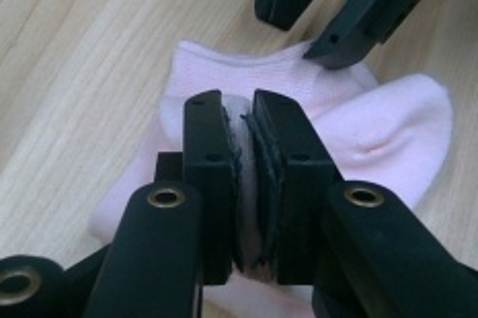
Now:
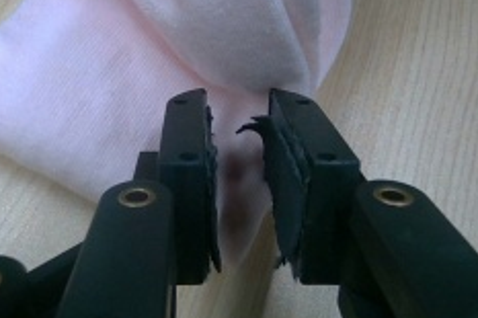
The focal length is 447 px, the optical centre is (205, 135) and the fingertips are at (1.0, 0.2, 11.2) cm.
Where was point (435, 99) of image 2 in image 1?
out of view
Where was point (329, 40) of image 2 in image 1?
[424, 163]
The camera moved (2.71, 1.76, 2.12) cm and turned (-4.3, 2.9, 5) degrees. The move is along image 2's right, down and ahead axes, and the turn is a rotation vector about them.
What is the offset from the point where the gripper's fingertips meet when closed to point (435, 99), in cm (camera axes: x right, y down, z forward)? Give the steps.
In image 1: out of view, so can't triangulate
Depth by eye ≈ 12.6 cm
Right of the camera = (x − centre x) × depth / focal length = (435 − 205) × 12.6 / 447 = 6.5 cm
Down from the camera = (y − centre y) × depth / focal length = (99 − 135) × 12.6 / 447 = -1.0 cm
Offset = (right, down, depth) − fingertips = (6.5, -1.0, 12.6) − (1.0, 0.2, 11.2) = (5.5, -1.2, 1.4) cm
Between the fingers? no
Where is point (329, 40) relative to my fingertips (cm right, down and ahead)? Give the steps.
In image 1: (424, 163)
Lens distortion: small
Without the rotation = (424, 163) rotated by (4.3, -2.9, -5) degrees = (397, 111)
Parallax in y = 111 − 40 = 71 px
Pixels from centre = 111 − 135 = -24 px
Depth = (focal length × move down − pixels from centre × move ahead) / parallax = (447 × 1.76 − (-24) × 2.12) / 71 = (786.72 − (-50.88)) / 71 = 837.6 / 71 = 11.8 cm
Right of the camera = (x − centre x) × depth / focal length = (329 − 205) × 11.8 / 447 = 3.3 cm
Down from the camera = (y − centre y) × depth / focal length = (40 − 135) × 11.8 / 447 = -2.5 cm
Offset = (right, down, depth) − fingertips = (3.3, -2.5, 11.8) − (1.0, 0.2, 11.2) = (2.3, -2.7, 0.6) cm
Between the fingers? no
